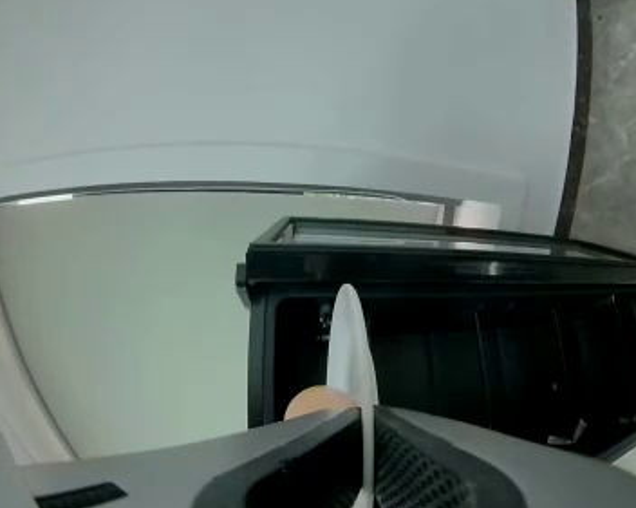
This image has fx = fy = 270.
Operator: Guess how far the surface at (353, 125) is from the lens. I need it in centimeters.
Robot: 79.7 cm, roughly.
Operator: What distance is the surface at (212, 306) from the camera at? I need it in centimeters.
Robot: 108.1 cm from the camera.
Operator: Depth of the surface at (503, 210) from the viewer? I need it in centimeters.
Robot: About 84.6 cm from the camera.
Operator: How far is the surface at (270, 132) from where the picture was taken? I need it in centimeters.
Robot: 80.5 cm.
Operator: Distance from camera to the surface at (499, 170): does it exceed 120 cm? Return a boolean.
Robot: False
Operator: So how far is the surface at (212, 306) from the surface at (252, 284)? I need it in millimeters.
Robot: approx 801 mm
